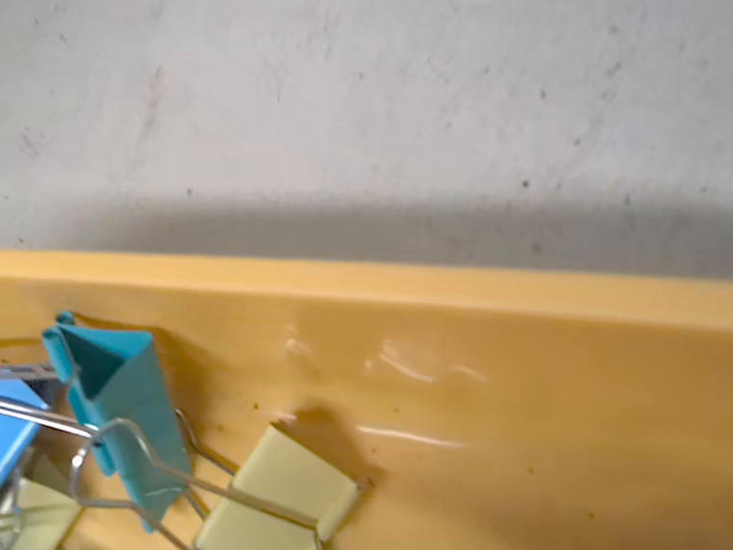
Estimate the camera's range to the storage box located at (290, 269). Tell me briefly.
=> It's roughly 10.4 cm from the lens.
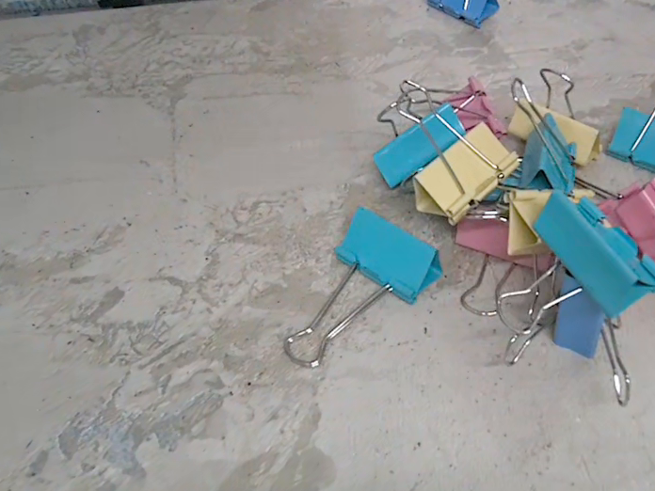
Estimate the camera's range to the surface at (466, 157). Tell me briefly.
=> It's roughly 31.2 cm from the lens.
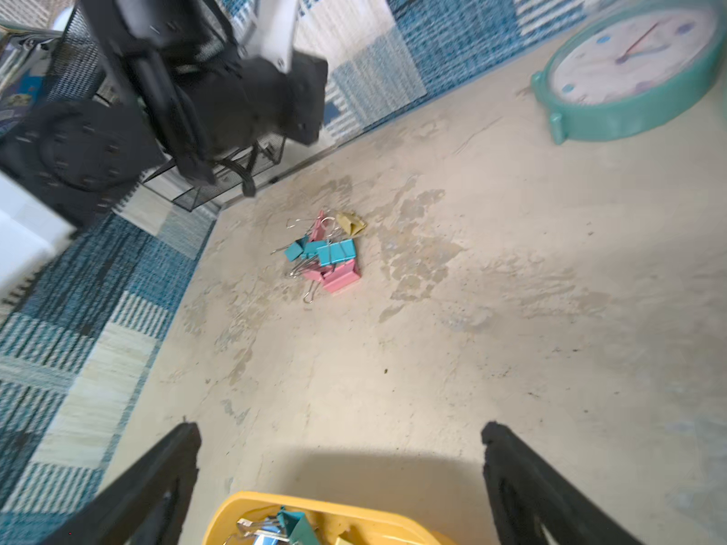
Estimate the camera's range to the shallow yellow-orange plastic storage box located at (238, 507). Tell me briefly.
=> It's roughly 27.5 cm from the lens.
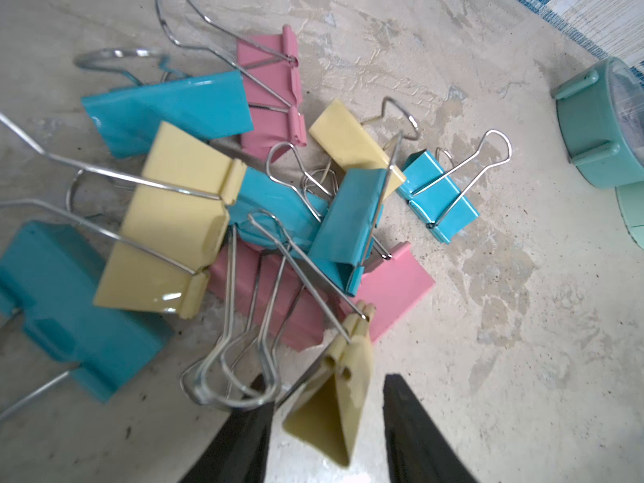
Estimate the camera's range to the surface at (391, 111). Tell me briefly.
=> It's roughly 16.9 cm from the lens.
